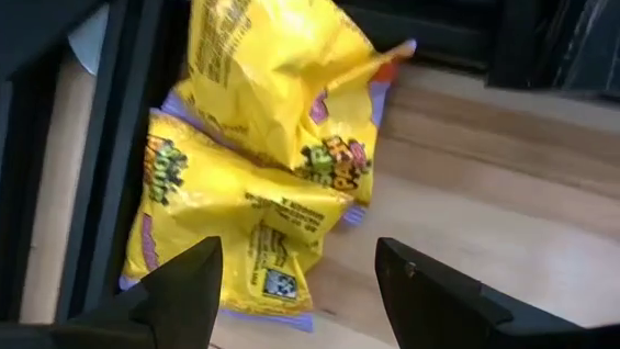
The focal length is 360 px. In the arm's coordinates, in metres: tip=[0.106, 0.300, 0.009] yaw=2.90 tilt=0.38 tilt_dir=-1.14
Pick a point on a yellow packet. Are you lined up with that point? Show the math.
Yellow packet: pixel (286, 66)
Spot straight below the gripper: (306, 251)
Error right in the picture ≈ -0.002 m
Error up in the picture ≈ 0.053 m
Picture right, in the arm's axes = (cos(yaw), sin(yaw)) = (cos(2.90), sin(2.90)) = (-0.971, 0.239)
Picture up, in the arm's axes = (-sin(yaw), cos(yaw)) = (-0.239, -0.971)
Move = error right × picture right + error up × picture up = -0.002 × (-0.971, 0.239) + 0.053 × (-0.239, -0.971) = (-0.011, -0.052) m
Target = tip + move = (0.106, 0.300) + (-0.011, -0.052) = (0.095, 0.248) m
Distance to move = √((-0.011)² + (-0.052)²) = 0.053 m
Lined up (within 0.02 m)? 0.053 ≥ 0.02, so no
